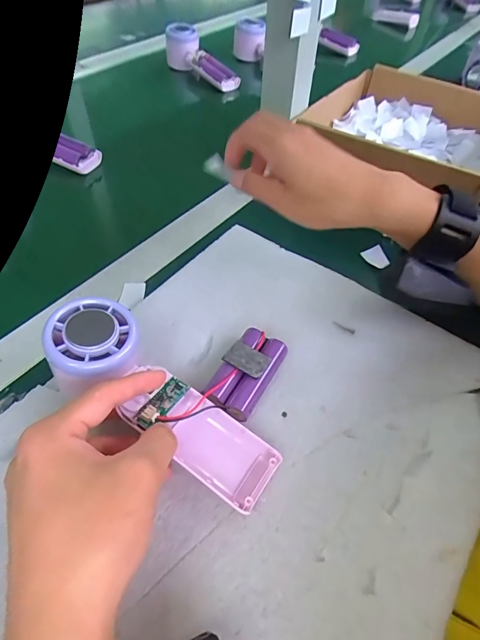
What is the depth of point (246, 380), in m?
0.27
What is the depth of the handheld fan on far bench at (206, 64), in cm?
64.9
